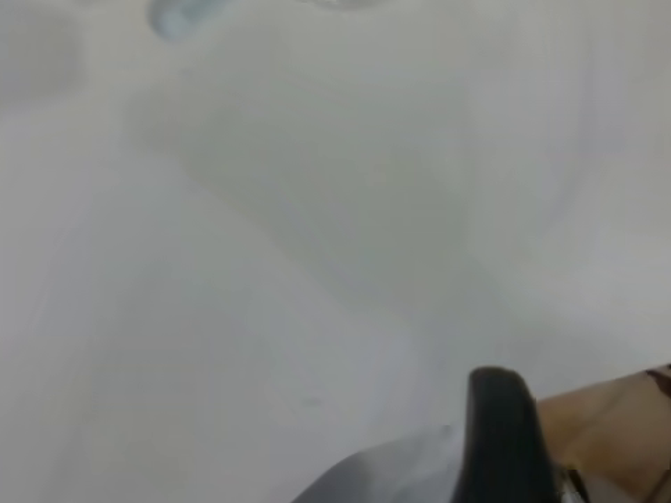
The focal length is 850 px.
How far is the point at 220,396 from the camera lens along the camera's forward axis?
34.6 cm

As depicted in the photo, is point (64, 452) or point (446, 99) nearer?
point (64, 452)

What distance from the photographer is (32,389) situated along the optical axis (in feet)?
0.969

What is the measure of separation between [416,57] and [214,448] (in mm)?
180

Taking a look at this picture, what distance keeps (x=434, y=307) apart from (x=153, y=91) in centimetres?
18.2

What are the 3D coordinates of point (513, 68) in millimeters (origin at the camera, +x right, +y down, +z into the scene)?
(80, -82, 378)

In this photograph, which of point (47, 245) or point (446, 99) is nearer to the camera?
point (47, 245)

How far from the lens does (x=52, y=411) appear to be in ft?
0.994

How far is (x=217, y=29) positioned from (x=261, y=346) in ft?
0.427

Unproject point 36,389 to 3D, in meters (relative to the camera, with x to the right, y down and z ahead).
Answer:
(-0.101, 0.047, 0.296)

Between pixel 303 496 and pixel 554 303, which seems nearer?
pixel 303 496

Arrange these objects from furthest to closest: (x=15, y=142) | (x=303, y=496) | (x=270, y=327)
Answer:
(x=303, y=496) → (x=270, y=327) → (x=15, y=142)

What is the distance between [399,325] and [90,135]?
17.7 cm

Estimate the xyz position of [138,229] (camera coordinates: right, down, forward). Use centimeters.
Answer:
(-6.8, -0.7, 29.6)

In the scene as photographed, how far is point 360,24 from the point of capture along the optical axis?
320mm

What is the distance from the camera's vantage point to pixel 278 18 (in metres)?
0.298

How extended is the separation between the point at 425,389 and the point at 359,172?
0.133 metres

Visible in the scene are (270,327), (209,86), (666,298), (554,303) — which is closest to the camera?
(209,86)

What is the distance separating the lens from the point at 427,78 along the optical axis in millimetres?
349

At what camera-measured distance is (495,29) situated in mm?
362

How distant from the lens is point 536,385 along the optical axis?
1.585 ft

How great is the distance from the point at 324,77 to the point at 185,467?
0.165m

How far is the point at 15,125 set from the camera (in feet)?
0.853
